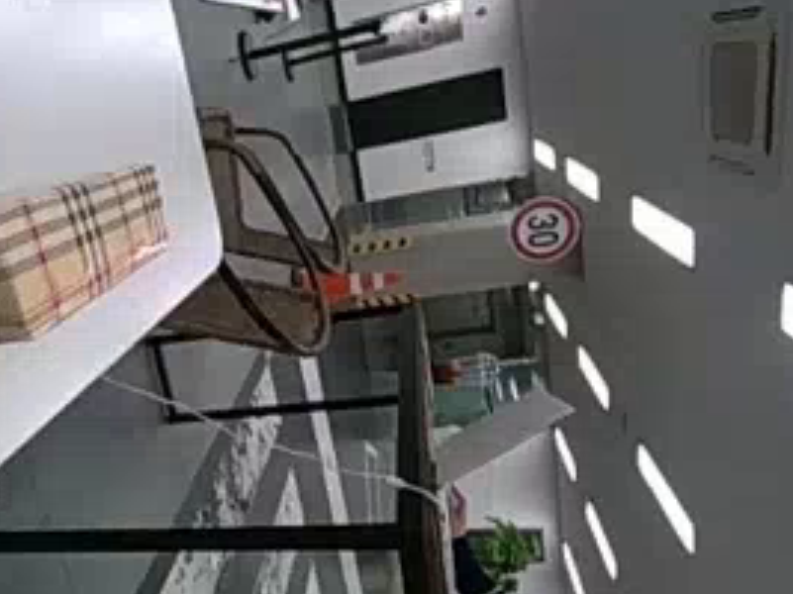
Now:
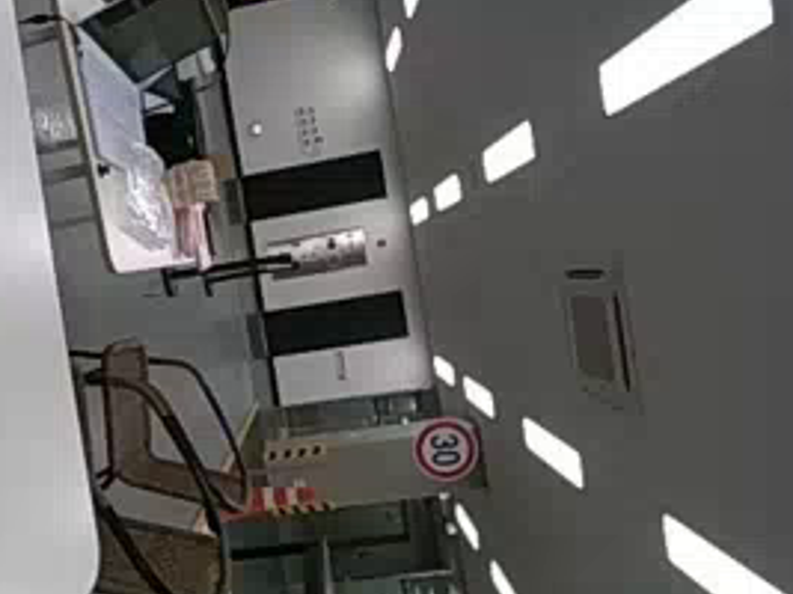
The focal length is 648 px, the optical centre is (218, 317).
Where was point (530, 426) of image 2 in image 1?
[638, 205]
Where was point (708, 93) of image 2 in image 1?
out of view
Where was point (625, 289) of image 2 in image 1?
[786, 28]
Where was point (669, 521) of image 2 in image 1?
[792, 292]
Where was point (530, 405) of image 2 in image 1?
[641, 182]
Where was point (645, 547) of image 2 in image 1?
[757, 319]
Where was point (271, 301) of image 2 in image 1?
[355, 88]
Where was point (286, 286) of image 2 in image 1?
[371, 70]
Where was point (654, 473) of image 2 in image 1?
[783, 242]
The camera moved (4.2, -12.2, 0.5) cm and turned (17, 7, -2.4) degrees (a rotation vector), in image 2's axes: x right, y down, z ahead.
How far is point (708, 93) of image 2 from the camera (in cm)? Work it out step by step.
In image 1: out of view, so can't triangulate
Depth by eye ≈ 260.7 cm
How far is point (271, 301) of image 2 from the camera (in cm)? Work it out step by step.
In image 1: (355, 88)
Lens distortion: small
Without the rotation = (355, 88) rotated by (-17, -7, 2.4) degrees = (273, 295)
Parallax in y = 295 − 301 = -6 px, too small to triangulate
Depth by eye ≈ 1057.5 cm
